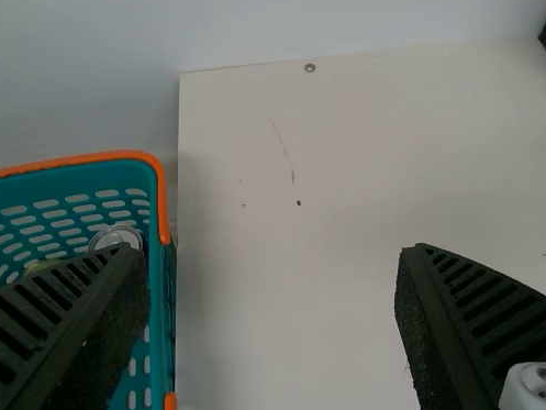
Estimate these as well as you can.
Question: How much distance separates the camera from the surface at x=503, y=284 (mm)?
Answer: 90

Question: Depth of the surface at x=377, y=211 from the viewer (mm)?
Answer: 435

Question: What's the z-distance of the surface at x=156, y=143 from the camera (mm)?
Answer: 668

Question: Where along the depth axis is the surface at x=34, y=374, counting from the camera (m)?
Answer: 0.075

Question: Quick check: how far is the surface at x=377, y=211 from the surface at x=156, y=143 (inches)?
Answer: 15.0

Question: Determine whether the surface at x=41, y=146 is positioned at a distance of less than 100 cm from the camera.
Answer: yes

